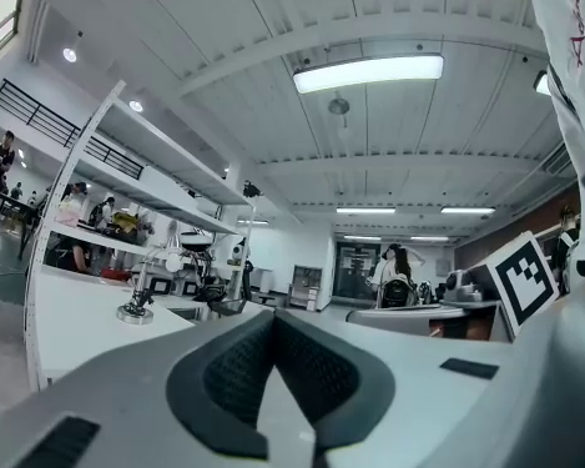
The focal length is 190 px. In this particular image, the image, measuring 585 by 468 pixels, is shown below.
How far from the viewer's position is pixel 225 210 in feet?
8.335

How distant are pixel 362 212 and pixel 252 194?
9.305ft

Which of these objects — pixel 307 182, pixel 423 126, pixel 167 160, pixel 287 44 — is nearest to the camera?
pixel 287 44

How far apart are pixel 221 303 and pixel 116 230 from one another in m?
1.136

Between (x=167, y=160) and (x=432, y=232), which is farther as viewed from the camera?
(x=432, y=232)

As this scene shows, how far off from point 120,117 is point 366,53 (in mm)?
2008

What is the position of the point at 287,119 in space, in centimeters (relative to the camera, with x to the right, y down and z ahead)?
(-3.7, -142.2, 207.2)

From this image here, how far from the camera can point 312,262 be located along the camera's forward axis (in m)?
5.346

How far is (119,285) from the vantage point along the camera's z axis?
3.815 feet

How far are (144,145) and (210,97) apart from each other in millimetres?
1111

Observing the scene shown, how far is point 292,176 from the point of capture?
3.564 metres

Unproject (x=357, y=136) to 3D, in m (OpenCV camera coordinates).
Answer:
(0.884, -1.263, 2.242)

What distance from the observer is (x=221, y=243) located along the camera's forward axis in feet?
8.074

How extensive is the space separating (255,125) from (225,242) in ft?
5.512

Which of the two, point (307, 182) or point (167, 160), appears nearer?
point (167, 160)

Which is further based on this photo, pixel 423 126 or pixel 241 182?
pixel 241 182

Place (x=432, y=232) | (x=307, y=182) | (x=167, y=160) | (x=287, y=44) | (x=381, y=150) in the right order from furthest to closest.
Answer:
(x=432, y=232)
(x=307, y=182)
(x=381, y=150)
(x=167, y=160)
(x=287, y=44)

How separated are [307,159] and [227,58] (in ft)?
6.247

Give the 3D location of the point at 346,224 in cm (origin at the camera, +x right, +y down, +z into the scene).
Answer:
(166.2, -29.4, 575.8)

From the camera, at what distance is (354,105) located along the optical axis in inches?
68.88

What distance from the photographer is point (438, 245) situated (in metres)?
5.352

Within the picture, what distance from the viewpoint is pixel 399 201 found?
3995 millimetres

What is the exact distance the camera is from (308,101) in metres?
1.782
